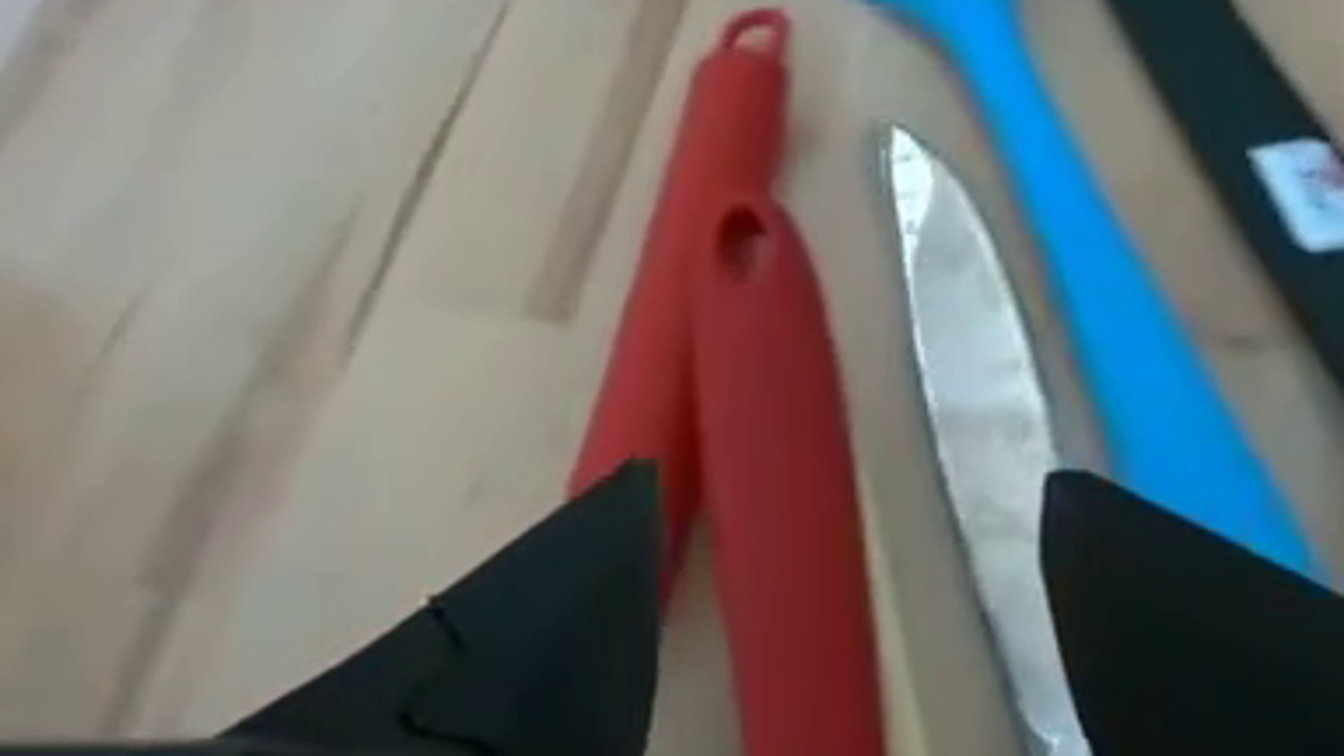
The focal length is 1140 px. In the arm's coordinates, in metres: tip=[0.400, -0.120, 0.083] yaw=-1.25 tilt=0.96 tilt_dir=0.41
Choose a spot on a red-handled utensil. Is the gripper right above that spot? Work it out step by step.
Red-handled utensil: at (768, 386)
Spot straight below the gripper: (877, 682)
Error right in the picture ≈ -0.014 m
Error up in the picture ≈ 0.043 m
Picture right, in the arm's axes = (cos(yaw), sin(yaw)) = (cos(-1.25), sin(-1.25)) = (0.315, -0.949)
Picture up, in the arm's axes = (-sin(yaw), cos(yaw)) = (0.949, 0.315)
Move = error right · picture right + error up · picture up = -0.014 · (0.315, -0.949) + 0.043 · (0.949, 0.315) = (0.036, 0.027) m
Goal = tip + move = (0.400, -0.120) + (0.036, 0.027) = (0.436, -0.093) m
Distance to move = √(0.036² + 0.027²) = 0.045 m
Lined up (within 0.02 m)? 0.045 ≥ 0.02, so no
